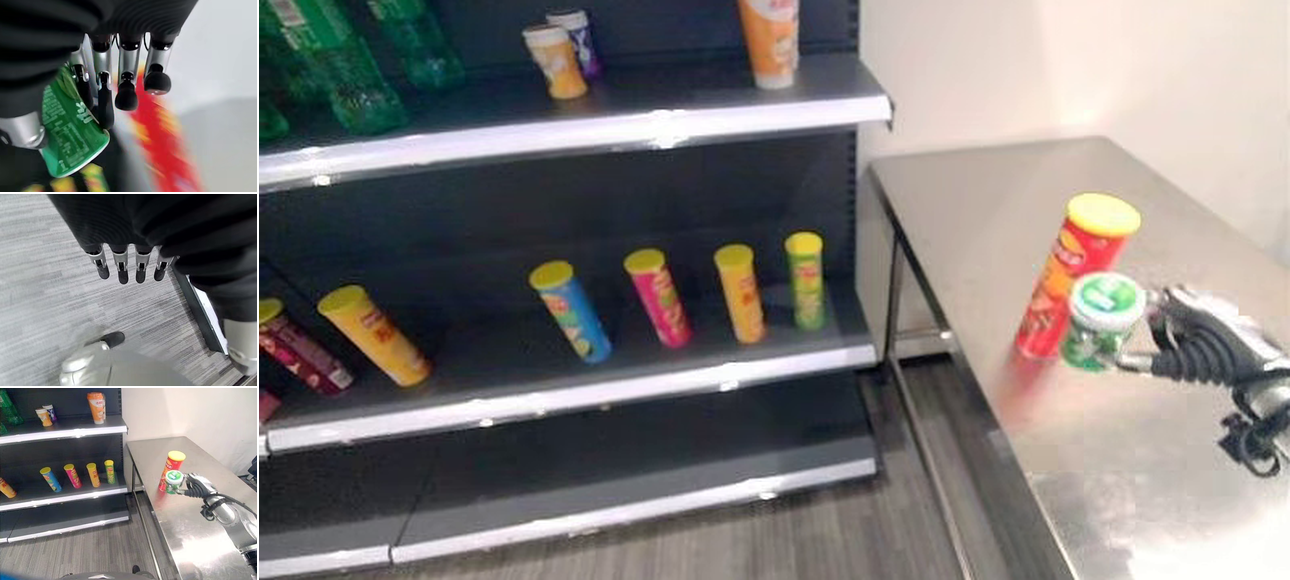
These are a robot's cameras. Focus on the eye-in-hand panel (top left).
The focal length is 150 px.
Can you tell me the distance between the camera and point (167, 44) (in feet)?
0.379

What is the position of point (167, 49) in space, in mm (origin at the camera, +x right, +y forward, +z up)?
(29, 119, 34)

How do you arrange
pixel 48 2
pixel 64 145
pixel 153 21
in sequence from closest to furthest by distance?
1. pixel 48 2
2. pixel 153 21
3. pixel 64 145

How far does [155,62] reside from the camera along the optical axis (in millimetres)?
125

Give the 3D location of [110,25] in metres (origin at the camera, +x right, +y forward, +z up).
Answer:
(-0.010, 0.078, 0.035)

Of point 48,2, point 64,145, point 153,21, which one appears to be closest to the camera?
point 48,2

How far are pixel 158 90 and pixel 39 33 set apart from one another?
0.276ft

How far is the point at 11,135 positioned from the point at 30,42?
0.179 feet

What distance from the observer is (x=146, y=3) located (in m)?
0.068

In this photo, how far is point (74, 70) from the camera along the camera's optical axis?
0.138m

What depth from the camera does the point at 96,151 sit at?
0.118 m

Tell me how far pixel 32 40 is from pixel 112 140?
714 mm

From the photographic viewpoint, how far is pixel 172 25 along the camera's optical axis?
0.294ft

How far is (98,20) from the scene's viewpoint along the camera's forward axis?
6.4 cm

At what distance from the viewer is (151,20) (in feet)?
0.264

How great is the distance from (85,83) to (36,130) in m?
0.073

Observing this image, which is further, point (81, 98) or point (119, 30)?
point (81, 98)

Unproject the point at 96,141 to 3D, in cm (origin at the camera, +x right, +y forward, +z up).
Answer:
(-2.7, 12.2, -3.9)

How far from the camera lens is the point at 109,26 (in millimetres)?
79

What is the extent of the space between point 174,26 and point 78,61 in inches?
3.31

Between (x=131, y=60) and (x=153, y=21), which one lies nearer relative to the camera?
(x=153, y=21)

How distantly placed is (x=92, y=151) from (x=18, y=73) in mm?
86

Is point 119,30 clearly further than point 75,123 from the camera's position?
No
